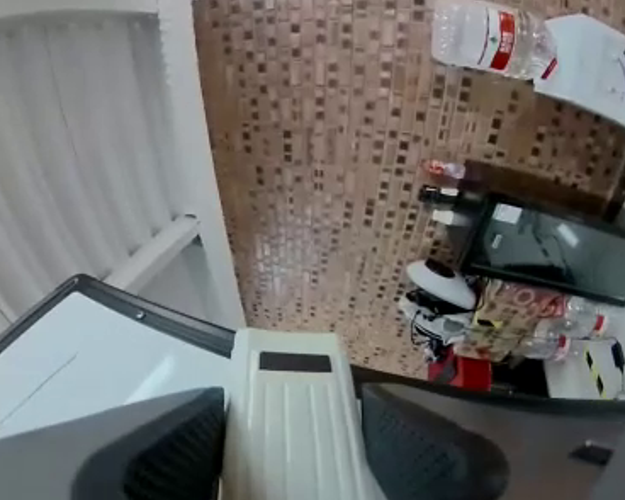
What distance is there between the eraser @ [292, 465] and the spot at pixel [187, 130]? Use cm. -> about 182 cm
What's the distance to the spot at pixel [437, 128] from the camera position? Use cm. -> about 117 cm
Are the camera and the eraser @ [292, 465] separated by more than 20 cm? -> no
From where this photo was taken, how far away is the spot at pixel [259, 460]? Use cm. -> about 8 cm
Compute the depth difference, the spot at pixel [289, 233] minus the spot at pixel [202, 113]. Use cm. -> about 39 cm
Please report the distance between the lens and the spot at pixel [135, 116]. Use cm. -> about 136 cm
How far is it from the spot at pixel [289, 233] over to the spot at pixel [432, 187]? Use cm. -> about 95 cm
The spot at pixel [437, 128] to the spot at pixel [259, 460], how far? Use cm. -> about 144 cm
